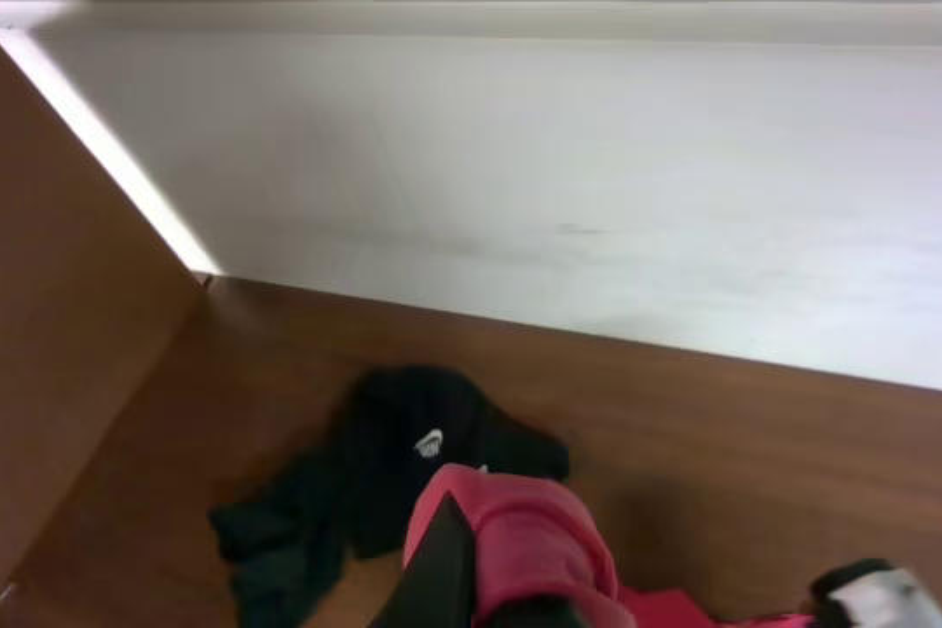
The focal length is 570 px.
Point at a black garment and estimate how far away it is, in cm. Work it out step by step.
Position in the image: (421, 421)
Endpoints: (225, 558), (497, 408)
Span in the image = sqrt((497 - 225)^2 + (558 - 408)^2) = 311 px
Physical span ≈ 29.7 cm
Distance = focal length * physical span / span in the image = 570 * 29.7 / 311 = 54.4 cm
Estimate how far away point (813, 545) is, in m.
0.506
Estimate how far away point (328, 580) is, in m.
0.535
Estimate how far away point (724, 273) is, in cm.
52.4
